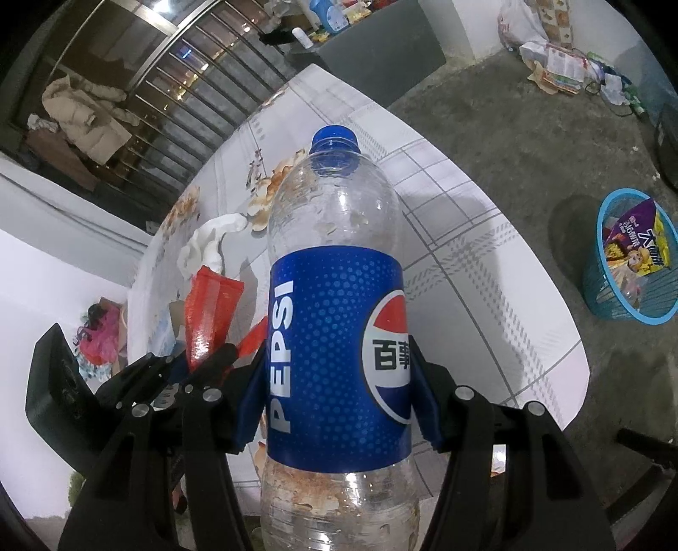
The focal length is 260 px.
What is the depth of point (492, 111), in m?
0.661
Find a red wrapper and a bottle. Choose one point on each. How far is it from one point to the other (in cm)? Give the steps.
Red wrapper: pixel (212, 299), depth ≈ 18.7 cm
Bottle: pixel (337, 481), depth ≈ 6.6 cm
Offset across the image ≈ 10.9 cm
Depth offset = 18.7 − 6.6 = 12.1 cm
Straight-line distance = √(offset across the image² + depth offset²) = √(10.9² + 12.1²) = 16.3 cm
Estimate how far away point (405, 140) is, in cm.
20.4
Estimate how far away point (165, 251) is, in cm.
44.5
